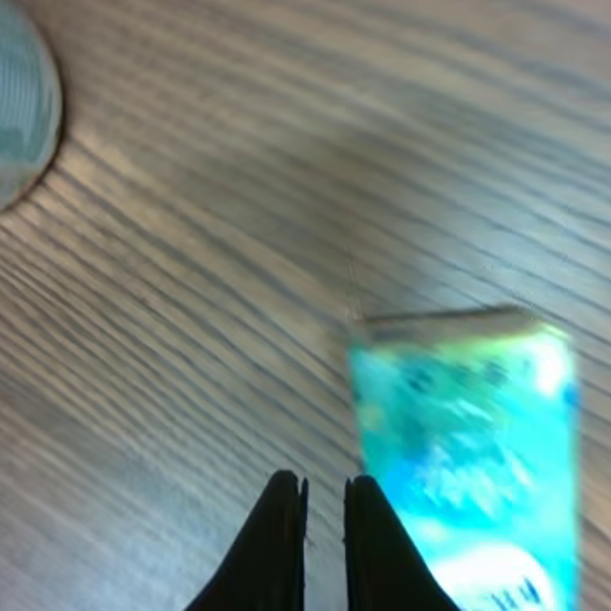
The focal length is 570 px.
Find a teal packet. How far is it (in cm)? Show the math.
Pixel: (462, 375)
Opposite edges: (363, 459), (577, 459)
Size in the image = 577 − 363 = 214 px
Actual size ≈ 5.0 cm
Distance from the camera = focal length × actual size / size in the image = 570 × 5.0 / 214 = 13.3 cm
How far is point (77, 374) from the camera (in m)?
0.16
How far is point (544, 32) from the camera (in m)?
0.15
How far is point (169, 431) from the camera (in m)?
0.16
